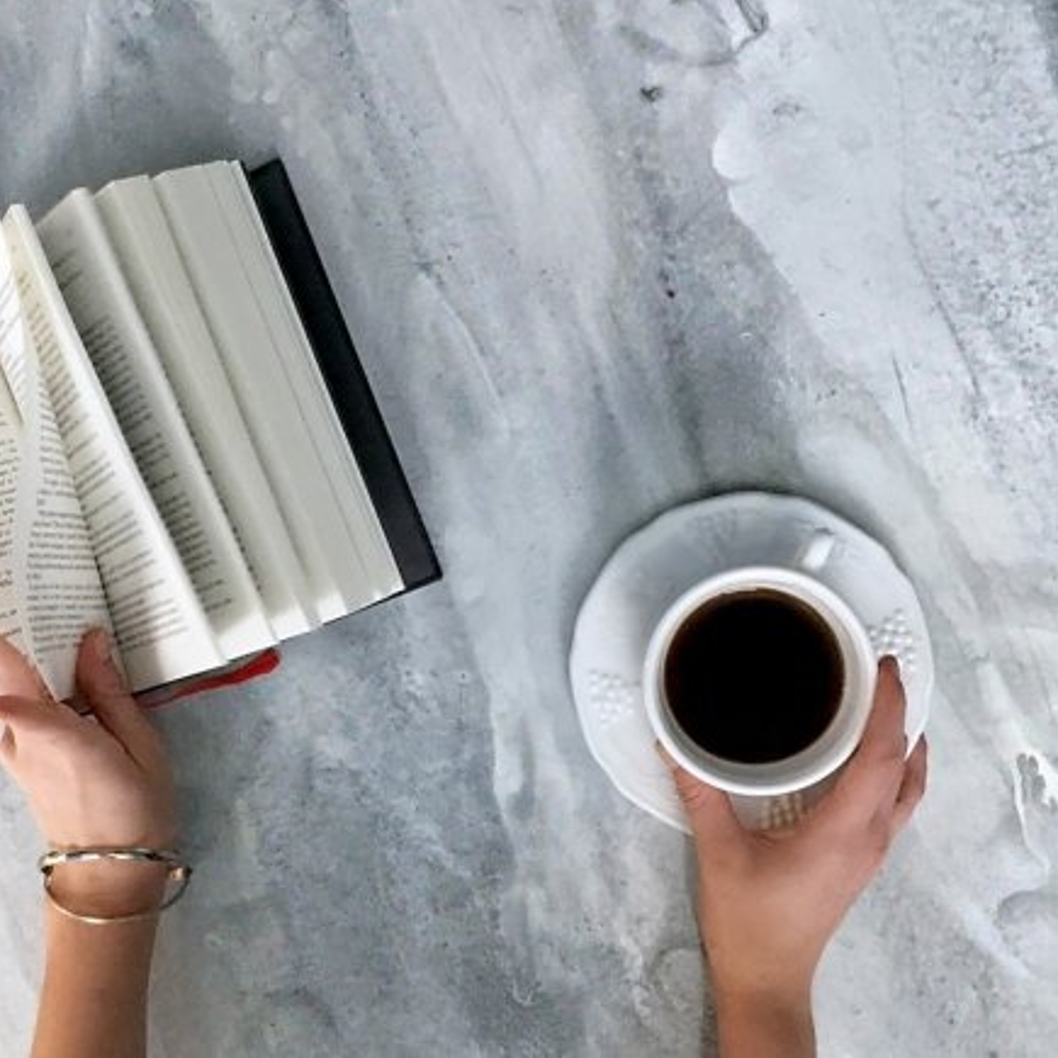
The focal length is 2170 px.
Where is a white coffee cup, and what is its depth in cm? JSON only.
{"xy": [850, 694], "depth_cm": 89.9}
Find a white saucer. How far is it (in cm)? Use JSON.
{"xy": [679, 570], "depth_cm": 93.1}
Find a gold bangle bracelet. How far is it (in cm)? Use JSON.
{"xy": [115, 857], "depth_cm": 93.2}
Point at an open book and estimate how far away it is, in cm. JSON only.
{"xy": [57, 463], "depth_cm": 89.7}
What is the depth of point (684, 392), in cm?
93.5
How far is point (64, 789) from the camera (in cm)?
91.4
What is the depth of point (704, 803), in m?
0.921
